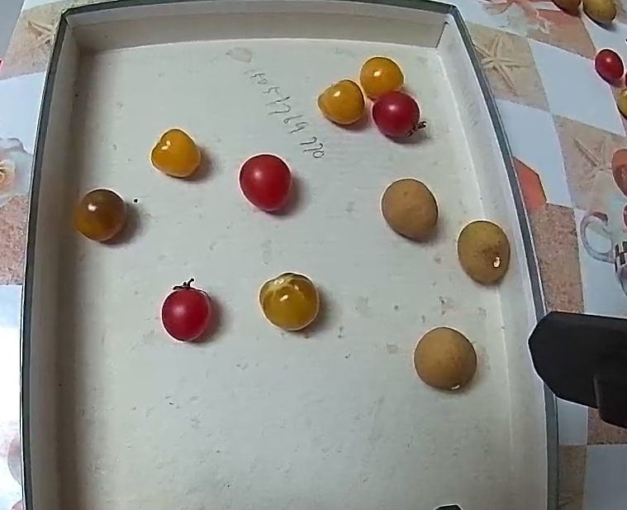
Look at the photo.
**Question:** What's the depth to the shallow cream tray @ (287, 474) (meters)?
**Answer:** 0.195

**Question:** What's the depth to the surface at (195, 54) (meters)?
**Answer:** 0.261

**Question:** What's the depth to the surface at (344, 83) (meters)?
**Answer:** 0.244

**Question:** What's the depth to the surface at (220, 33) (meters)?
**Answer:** 0.263

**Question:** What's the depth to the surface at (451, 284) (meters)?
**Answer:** 0.234

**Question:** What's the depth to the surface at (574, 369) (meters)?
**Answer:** 0.092

